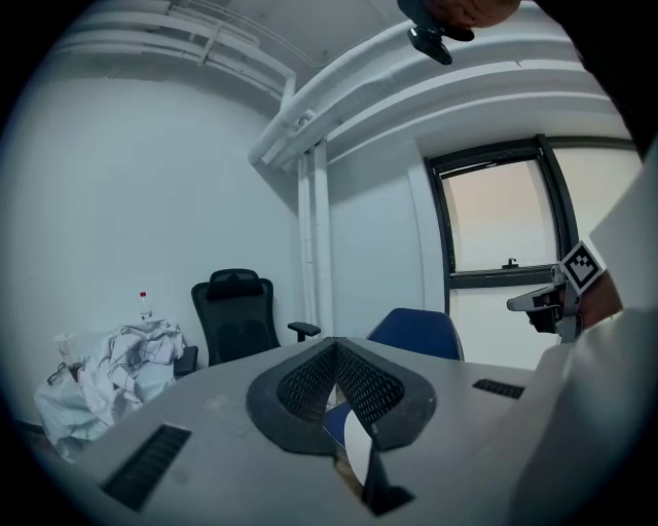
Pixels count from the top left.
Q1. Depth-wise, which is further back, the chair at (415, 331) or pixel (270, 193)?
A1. pixel (270, 193)

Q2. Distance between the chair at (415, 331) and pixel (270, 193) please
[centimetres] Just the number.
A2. 136.5

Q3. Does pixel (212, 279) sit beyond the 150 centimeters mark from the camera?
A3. Nope

